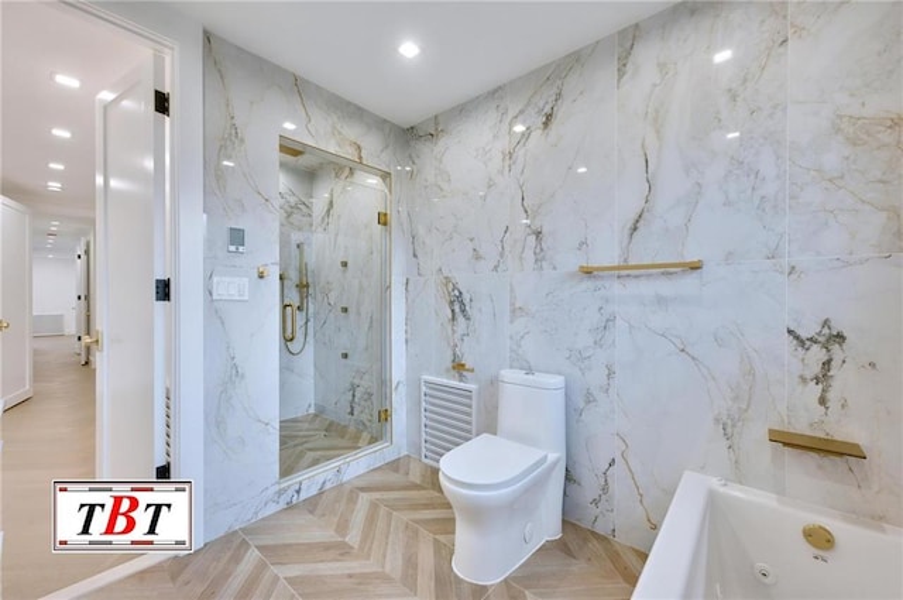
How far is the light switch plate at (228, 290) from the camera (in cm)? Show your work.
Opposite edges: (212, 288), (249, 289)
Real size ≈ 19.0 cm
Apparent size = √((249 − 212)² + (289 − 288)²) = 37 px
Focal length ≈ 370 px
Depth = focal length × real size ÷ apparent size = 370 × 19.0 ÷ 37 = 190.0 cm
